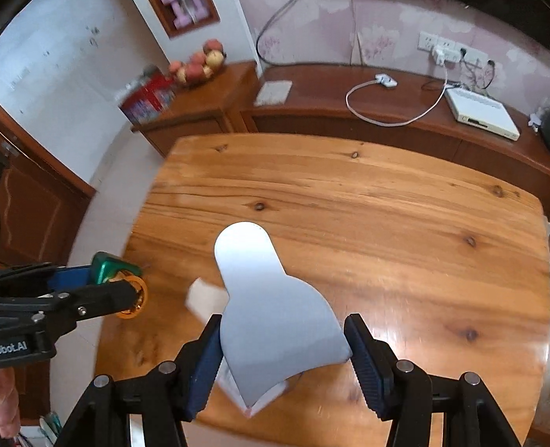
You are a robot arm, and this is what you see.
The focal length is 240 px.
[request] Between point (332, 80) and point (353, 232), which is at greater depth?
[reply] point (332, 80)
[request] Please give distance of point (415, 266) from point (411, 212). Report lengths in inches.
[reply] 2.6 inches
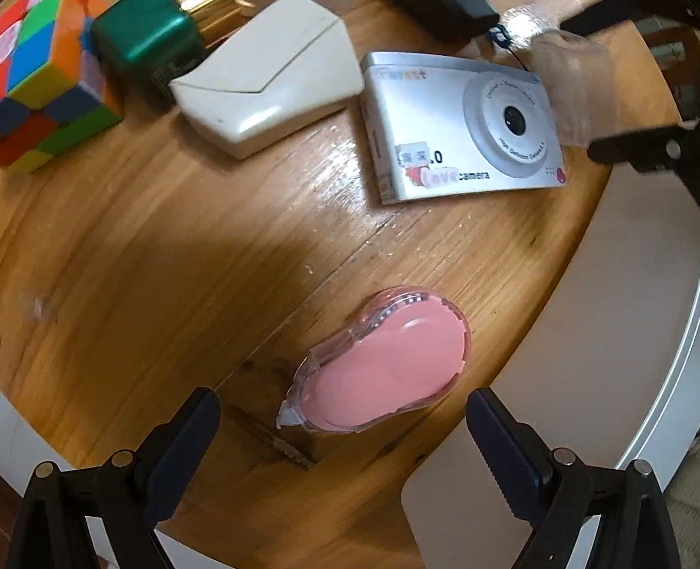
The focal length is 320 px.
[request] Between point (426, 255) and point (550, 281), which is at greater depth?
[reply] point (550, 281)
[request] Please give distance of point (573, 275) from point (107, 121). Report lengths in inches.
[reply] 9.0 inches
